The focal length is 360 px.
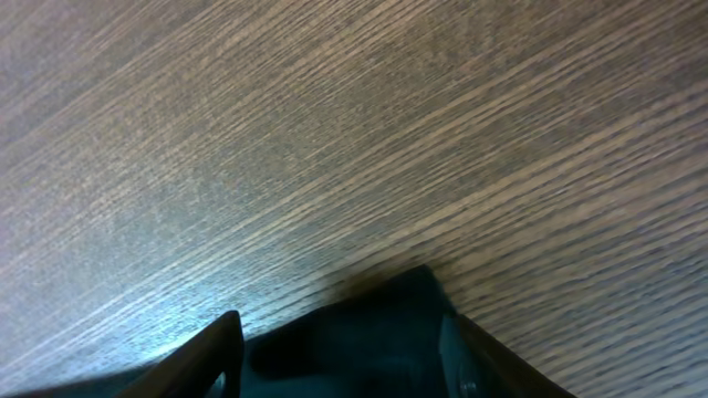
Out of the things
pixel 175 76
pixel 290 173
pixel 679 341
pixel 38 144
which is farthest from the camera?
pixel 38 144

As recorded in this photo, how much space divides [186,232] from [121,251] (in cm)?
3.4

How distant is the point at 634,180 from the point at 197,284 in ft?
0.458

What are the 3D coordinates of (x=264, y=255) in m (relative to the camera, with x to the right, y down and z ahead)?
(-0.029, 0.020, 0.123)

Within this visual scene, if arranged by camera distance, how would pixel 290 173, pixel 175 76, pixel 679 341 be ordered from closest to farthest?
pixel 679 341 < pixel 290 173 < pixel 175 76

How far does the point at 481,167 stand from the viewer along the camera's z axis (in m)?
0.105

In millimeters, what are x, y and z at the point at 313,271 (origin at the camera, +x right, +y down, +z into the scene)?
(-12, 24, 117)

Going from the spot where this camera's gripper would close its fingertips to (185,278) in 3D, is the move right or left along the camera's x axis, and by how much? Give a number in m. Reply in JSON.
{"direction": "left", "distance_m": 0.061}

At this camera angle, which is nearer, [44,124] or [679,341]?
[679,341]

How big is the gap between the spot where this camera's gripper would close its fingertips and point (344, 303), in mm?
17

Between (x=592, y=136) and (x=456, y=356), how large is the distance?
0.069m

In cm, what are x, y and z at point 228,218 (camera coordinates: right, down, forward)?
(-4.5, 0.7, 13.1)

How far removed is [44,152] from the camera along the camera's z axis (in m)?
0.171

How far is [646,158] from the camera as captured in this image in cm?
9.2

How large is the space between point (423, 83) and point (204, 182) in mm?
88

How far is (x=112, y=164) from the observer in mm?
155

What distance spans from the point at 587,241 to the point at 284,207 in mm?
91

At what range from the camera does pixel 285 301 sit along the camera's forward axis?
4.65 inches

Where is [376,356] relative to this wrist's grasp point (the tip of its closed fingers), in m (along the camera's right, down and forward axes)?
(0.008, 0.013, 0.012)

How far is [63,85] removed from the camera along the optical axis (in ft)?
0.573

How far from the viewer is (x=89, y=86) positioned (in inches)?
6.62

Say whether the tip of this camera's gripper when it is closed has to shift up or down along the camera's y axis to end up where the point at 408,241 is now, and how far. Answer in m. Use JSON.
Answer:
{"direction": "up", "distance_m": 0.022}

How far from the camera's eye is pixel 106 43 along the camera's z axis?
6.66 inches

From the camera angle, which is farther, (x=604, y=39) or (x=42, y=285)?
(x=42, y=285)

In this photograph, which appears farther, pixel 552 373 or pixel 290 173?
pixel 290 173

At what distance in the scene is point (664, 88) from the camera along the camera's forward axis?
94 millimetres

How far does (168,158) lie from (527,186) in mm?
132
